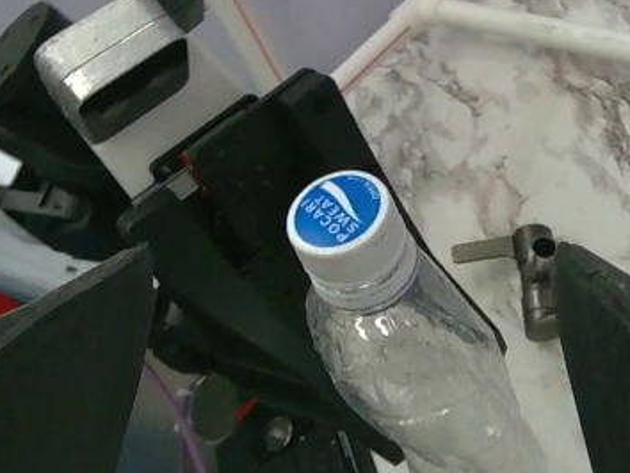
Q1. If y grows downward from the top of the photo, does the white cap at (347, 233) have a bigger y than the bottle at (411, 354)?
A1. no

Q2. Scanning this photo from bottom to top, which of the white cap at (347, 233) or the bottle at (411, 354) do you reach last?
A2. the white cap

